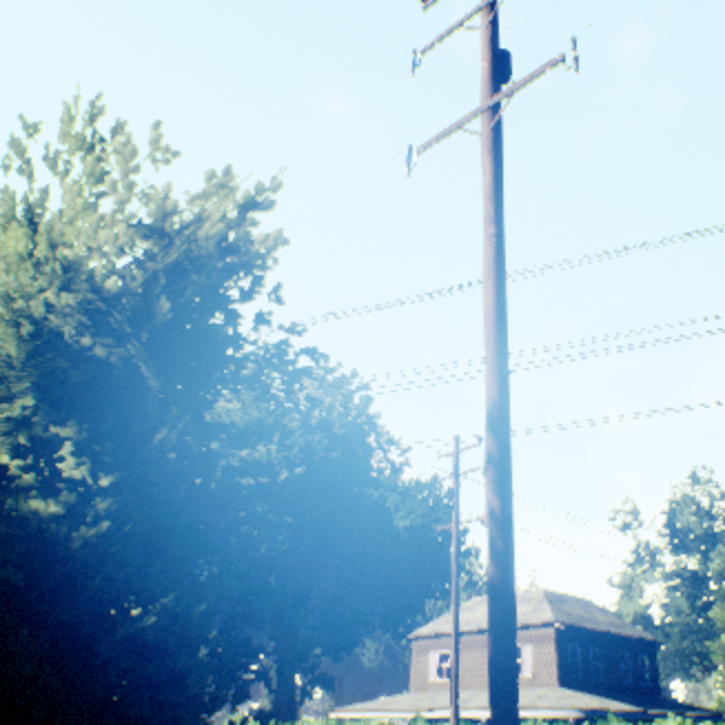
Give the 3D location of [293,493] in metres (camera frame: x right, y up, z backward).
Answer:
(-5.43, -11.06, -60.41)

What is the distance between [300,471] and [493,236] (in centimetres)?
5390

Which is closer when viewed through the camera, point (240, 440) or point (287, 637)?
point (240, 440)

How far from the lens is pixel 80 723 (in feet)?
14.7

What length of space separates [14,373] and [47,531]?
3.62 ft

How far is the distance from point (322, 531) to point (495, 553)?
6200 centimetres

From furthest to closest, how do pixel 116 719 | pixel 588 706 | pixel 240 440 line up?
pixel 588 706, pixel 240 440, pixel 116 719

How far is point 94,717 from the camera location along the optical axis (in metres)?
4.84

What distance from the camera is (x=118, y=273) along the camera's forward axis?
5.84m

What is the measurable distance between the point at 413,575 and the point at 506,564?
56.7 meters

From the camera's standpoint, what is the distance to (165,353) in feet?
17.4

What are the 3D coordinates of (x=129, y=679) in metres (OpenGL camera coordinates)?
(-1.42, -1.98, -4.58)

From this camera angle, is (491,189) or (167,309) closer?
(167,309)

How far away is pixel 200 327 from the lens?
5446mm

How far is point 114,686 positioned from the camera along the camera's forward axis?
16.1 feet

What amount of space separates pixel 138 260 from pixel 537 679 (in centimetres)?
3440

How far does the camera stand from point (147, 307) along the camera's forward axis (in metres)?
4.79

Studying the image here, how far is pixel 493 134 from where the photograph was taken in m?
7.58

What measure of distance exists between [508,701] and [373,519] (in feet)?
193

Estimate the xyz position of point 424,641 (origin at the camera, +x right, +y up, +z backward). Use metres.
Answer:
(3.77, -16.27, -40.69)

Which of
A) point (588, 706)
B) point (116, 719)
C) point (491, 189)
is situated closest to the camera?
point (116, 719)

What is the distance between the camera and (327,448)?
66.3 meters

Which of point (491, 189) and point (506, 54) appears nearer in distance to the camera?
point (491, 189)
